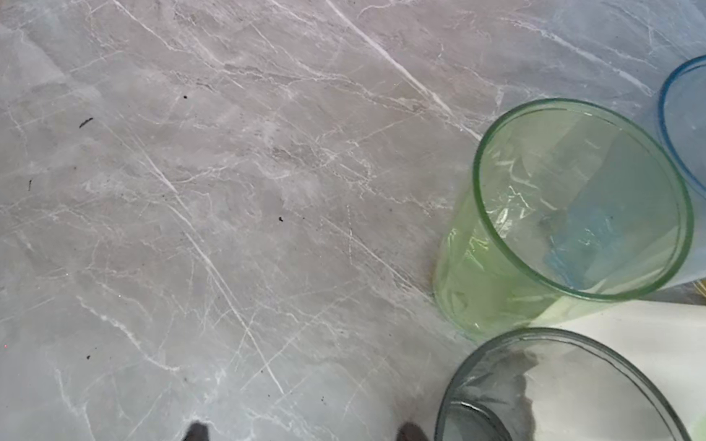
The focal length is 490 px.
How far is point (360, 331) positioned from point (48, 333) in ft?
0.66

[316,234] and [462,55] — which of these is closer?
[316,234]

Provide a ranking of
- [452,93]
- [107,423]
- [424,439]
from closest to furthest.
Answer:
[424,439]
[107,423]
[452,93]

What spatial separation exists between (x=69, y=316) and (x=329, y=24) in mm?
289

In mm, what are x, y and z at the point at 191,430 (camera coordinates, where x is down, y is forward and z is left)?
(108, 272, 91)

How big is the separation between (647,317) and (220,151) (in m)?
0.30

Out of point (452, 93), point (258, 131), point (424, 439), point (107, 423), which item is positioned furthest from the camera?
point (452, 93)

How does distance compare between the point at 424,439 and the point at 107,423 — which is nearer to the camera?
the point at 424,439

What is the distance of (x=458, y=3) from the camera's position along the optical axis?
423 millimetres

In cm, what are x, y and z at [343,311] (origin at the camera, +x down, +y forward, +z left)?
(5.3, 32.0, 0.8)

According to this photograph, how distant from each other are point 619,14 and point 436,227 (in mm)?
253

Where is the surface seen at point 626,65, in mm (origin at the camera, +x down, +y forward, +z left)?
(-119, 407, -217)

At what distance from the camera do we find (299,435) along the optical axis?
0.29m

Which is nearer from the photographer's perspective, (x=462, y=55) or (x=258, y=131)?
(x=258, y=131)

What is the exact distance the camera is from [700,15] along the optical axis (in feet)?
1.41

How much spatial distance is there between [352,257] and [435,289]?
57 mm

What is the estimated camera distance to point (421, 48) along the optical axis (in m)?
0.40

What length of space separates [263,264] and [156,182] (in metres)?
0.10

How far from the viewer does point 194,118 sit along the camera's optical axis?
364mm

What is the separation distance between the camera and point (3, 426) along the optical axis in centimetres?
28.0

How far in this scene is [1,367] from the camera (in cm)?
29.1

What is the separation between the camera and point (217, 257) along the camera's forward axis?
32.6 cm

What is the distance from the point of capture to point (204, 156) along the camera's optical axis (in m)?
0.35
